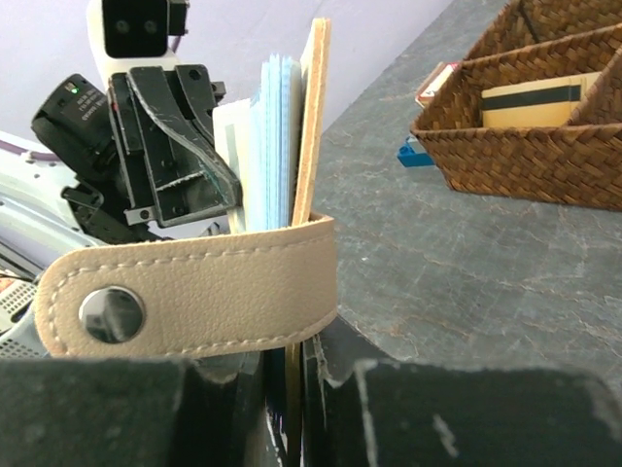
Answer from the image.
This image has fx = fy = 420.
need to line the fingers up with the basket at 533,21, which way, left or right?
right
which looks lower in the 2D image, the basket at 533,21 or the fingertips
the fingertips
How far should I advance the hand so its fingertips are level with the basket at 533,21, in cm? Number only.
34.8
